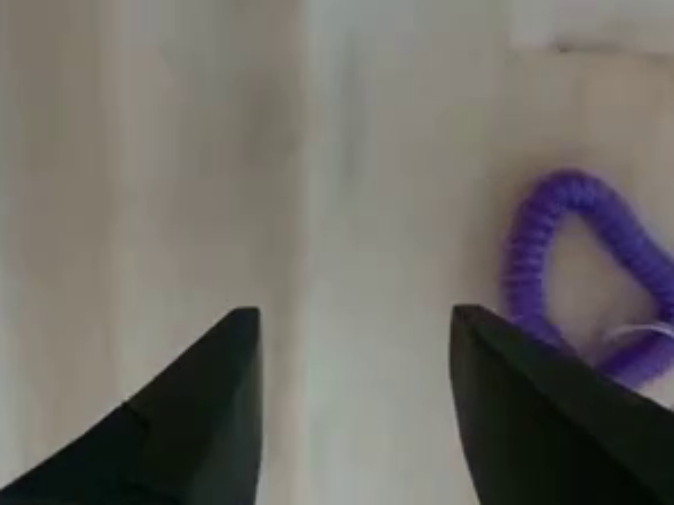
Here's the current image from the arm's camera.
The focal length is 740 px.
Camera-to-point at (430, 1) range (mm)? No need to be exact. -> 168 mm
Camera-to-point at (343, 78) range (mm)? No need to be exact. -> 171 mm
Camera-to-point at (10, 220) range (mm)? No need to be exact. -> 179 mm
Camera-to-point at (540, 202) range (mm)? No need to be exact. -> 174 mm
